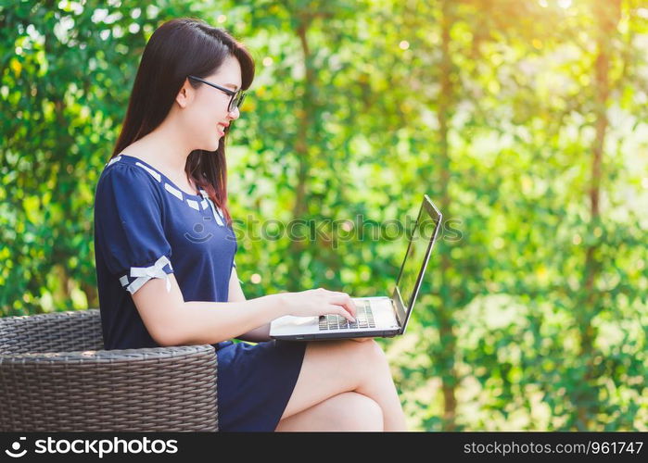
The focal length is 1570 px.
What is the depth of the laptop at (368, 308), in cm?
289.0
